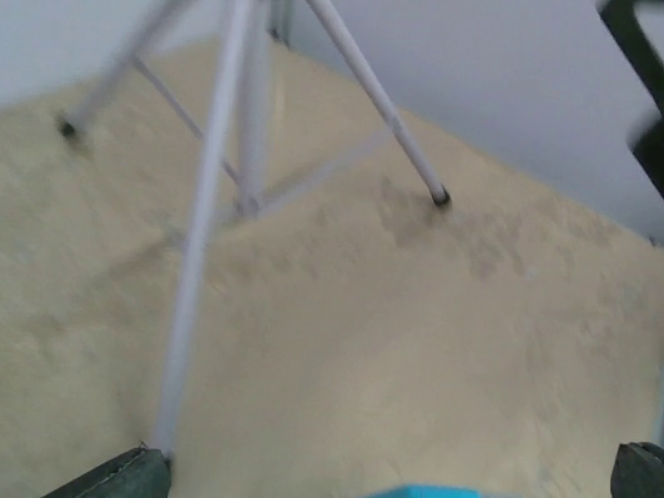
Prompt: Find the lilac tripod music stand and give the pixel. (Use "None" if it's out of view.)
Response: <207, 212>

